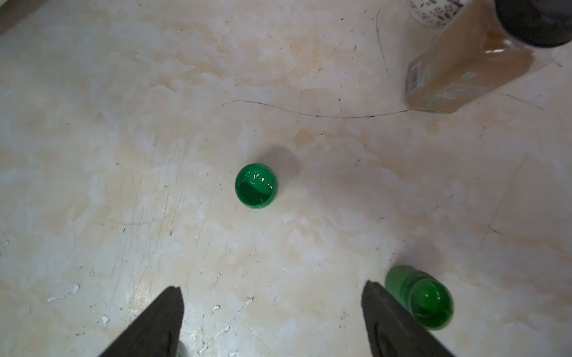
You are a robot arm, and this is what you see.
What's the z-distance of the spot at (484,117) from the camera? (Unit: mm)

Approximately 215 mm.

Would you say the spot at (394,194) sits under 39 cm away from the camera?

Yes.

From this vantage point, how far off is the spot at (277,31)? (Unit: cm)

Approximately 21.7 cm.

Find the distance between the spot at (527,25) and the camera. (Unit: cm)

Approximately 12.0 cm.

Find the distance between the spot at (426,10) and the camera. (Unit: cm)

Approximately 18.2 cm.

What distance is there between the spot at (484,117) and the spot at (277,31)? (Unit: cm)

Approximately 19.8 cm.

